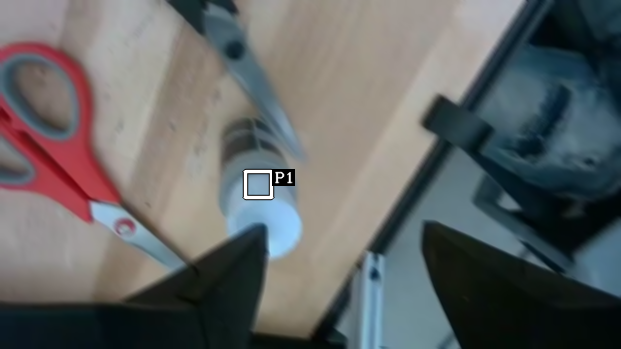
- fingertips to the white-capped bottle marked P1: 30 millimetres to the left, 13 millimetres up, 11 millimetres forward
